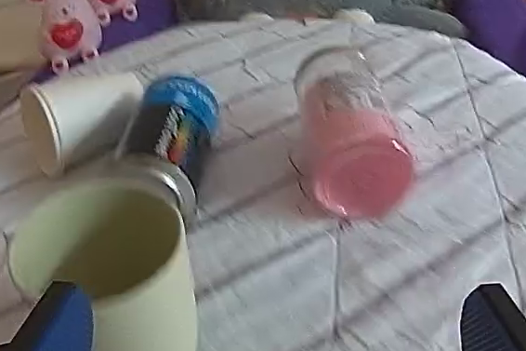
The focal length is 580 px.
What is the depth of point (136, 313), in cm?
21.5
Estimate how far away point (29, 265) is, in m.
0.23
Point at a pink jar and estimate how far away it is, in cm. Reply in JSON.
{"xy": [359, 157], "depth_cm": 35.3}
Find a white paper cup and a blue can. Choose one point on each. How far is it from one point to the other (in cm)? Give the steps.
White paper cup: pixel (75, 115), depth ≈ 42.6 cm
Blue can: pixel (168, 141), depth ≈ 37.4 cm
Difference in the image plane ≈ 8.6 cm
Depth difference = 42.6 − 37.4 = 5.2 cm
Distance = √(difference in the image plane² + depth difference²) = √(8.6² + 5.2²) = 10.0 cm
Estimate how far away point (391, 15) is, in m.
1.07
